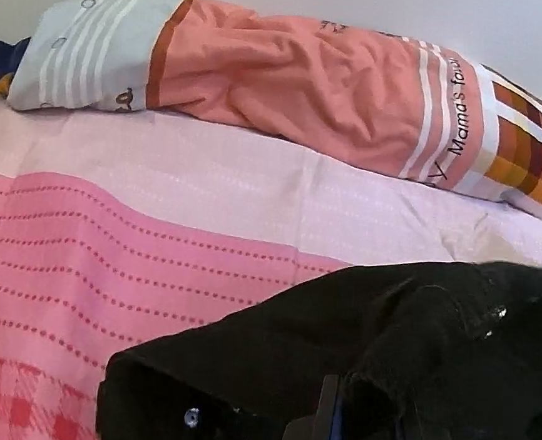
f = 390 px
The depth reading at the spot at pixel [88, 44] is 30.6cm.
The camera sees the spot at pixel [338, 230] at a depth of 30.5cm.
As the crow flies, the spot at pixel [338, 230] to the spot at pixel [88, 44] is 29.0cm.
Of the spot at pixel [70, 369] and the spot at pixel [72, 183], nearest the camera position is the spot at pixel [70, 369].
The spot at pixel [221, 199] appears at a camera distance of 29.4cm.
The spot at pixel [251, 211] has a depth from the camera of 29.3cm.
